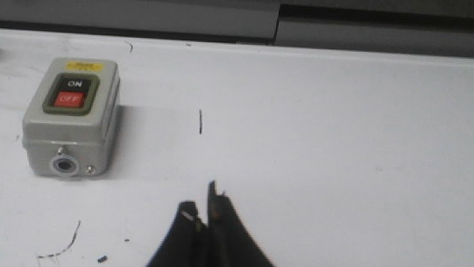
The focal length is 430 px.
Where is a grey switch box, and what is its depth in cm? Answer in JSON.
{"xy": [71, 113], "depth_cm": 30.5}
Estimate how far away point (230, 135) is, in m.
0.385
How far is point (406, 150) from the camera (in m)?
0.385
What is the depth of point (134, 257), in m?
0.274
